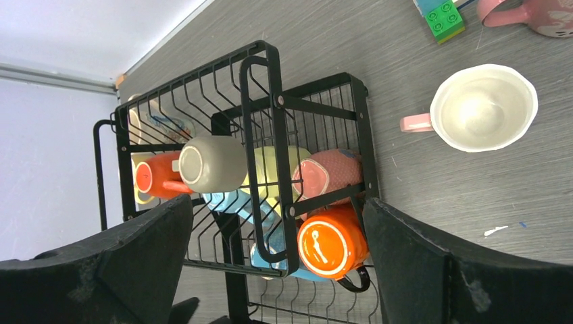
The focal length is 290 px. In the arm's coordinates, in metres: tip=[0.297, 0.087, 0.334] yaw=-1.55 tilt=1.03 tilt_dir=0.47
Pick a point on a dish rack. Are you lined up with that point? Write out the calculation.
Dish rack: at (313, 111)
Spot straight below the gripper: (414, 180)
Offset right in the picture ≈ -0.056 m
Offset up in the picture ≈ 0.073 m
Picture right, in the arm's axes = (cos(yaw), sin(yaw)) = (cos(-1.55), sin(-1.55)) = (0.021, -1.000)
Picture up, in the arm's axes = (-sin(yaw), cos(yaw)) = (1.000, 0.021)
Move = offset right × picture right + offset up × picture up = -0.056 × (0.021, -1.000) + 0.073 × (1.000, 0.021) = (0.072, 0.058) m
Target = tip + move = (0.297, 0.087) + (0.072, 0.058) = (0.369, 0.145) m
Distance to move = √(0.072² + 0.058²) = 0.092 m
Lined up (within 0.02 m)? 0.092 ≥ 0.02, so no
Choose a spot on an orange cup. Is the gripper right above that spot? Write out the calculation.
Orange cup: at (333, 246)
Spot straight below the gripper: (414, 180)
Offset right in the picture ≈ -0.073 m
Offset up in the picture ≈ -0.082 m
Picture right, in the arm's axes = (cos(yaw), sin(yaw)) = (cos(-1.55), sin(-1.55)) = (0.021, -1.000)
Picture up, in the arm's axes = (-sin(yaw), cos(yaw)) = (1.000, 0.021)
Move = offset right × picture right + offset up × picture up = -0.073 × (0.021, -1.000) + (-0.082) × (1.000, 0.021) = (-0.084, 0.071) m
Target = tip + move = (0.297, 0.087) + (-0.084, 0.071) = (0.213, 0.158) m
Distance to move = √((-0.084)² + 0.071²) = 0.110 m
Lined up (within 0.02 m)? 0.110 ≥ 0.02, so no
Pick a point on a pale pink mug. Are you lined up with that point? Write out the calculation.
Pale pink mug: at (546, 13)
Spot straight below the gripper: (414, 180)
Offset right in the picture ≈ 0.134 m
Offset up in the picture ≈ 0.166 m
Picture right, in the arm's axes = (cos(yaw), sin(yaw)) = (cos(-1.55), sin(-1.55)) = (0.021, -1.000)
Picture up, in the arm's axes = (-sin(yaw), cos(yaw)) = (1.000, 0.021)
Move = offset right × picture right + offset up × picture up = 0.134 × (0.021, -1.000) + 0.166 × (1.000, 0.021) = (0.169, -0.131) m
Target = tip + move = (0.297, 0.087) + (0.169, -0.131) = (0.466, -0.044) m
Distance to move = √(0.169² + (-0.131)²) = 0.214 m
Lined up (within 0.02 m)? 0.214 ≥ 0.02, so no
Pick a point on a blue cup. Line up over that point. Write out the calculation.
Blue cup: at (232, 202)
Spot straight below the gripper: (414, 180)
Offset right in the picture ≈ -0.236 m
Offset up in the picture ≈ -0.036 m
Picture right, in the arm's axes = (cos(yaw), sin(yaw)) = (cos(-1.55), sin(-1.55)) = (0.021, -1.000)
Picture up, in the arm's axes = (-sin(yaw), cos(yaw)) = (1.000, 0.021)
Move = offset right × picture right + offset up × picture up = -0.236 × (0.021, -1.000) + (-0.036) × (1.000, 0.021) = (-0.041, 0.235) m
Target = tip + move = (0.297, 0.087) + (-0.041, 0.235) = (0.256, 0.322) m
Distance to move = √((-0.041)² + 0.235²) = 0.239 m
Already lined up (within 0.02 m)? 0.239 ≥ 0.02, so no
